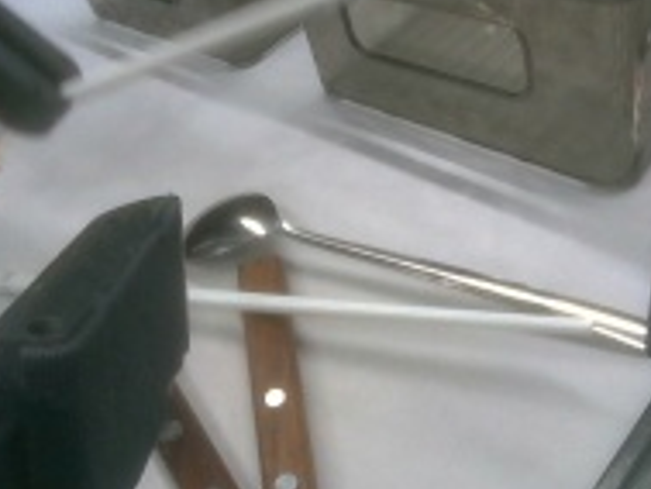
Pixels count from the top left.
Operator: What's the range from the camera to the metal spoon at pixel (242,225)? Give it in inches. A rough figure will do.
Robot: 11 in
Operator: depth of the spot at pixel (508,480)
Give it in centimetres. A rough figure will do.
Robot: 20 cm
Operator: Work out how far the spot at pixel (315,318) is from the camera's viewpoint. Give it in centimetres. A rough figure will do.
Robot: 25 cm
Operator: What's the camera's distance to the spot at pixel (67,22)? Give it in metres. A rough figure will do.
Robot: 0.47 m
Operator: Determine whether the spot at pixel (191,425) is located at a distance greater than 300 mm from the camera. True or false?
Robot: false
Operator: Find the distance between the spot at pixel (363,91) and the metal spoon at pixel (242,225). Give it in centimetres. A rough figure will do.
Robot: 9 cm
